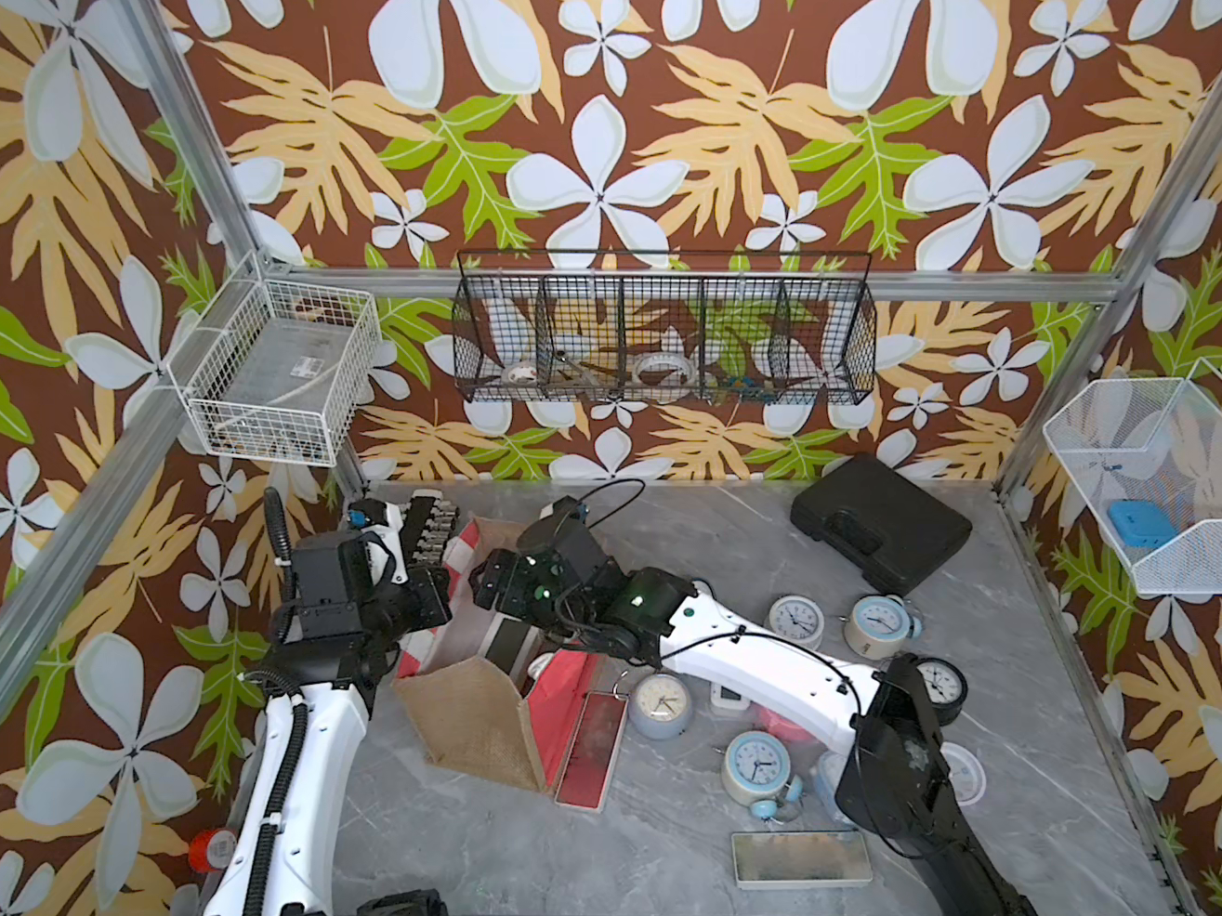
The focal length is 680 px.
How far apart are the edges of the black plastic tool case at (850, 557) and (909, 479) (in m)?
0.173
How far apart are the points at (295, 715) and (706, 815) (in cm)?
53.6
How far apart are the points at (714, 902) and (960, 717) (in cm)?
42.6
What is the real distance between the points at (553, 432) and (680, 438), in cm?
22.1
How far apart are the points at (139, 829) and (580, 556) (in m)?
0.576
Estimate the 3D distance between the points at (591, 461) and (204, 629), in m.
0.648
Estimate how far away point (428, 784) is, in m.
0.887
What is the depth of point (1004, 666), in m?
1.005
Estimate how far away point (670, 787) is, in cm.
89.1
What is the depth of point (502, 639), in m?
0.975
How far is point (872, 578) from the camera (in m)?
1.069
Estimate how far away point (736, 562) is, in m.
1.120
